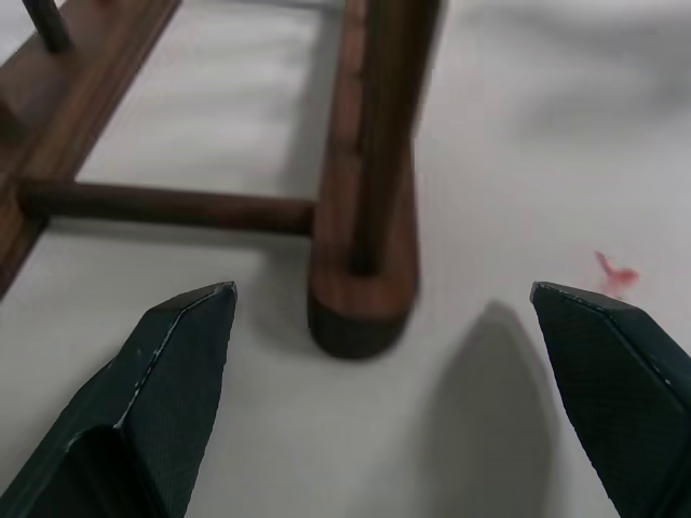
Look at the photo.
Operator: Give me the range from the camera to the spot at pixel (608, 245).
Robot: 124 mm
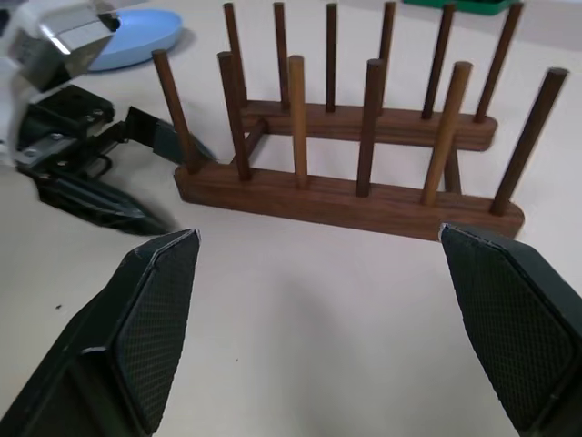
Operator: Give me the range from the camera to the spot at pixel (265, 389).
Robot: 153 mm
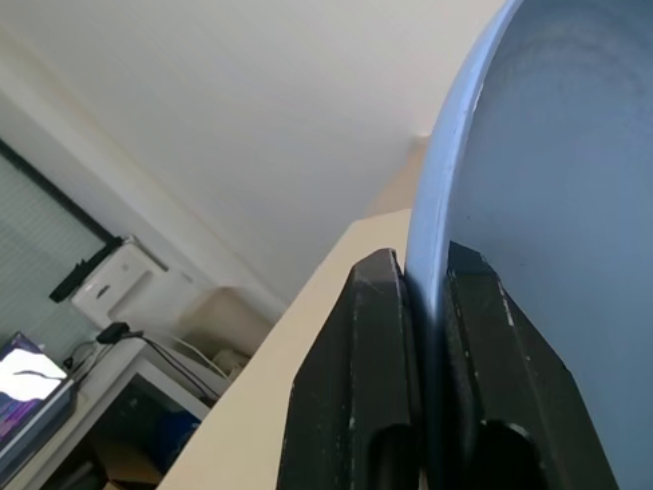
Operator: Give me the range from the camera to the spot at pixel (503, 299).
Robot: 72 mm
